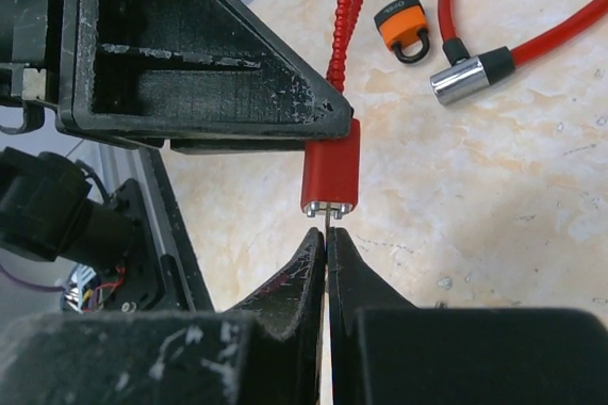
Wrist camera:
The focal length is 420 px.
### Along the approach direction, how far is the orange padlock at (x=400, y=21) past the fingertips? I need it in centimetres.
About 27.5 centimetres

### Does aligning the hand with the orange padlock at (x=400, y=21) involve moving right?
Yes

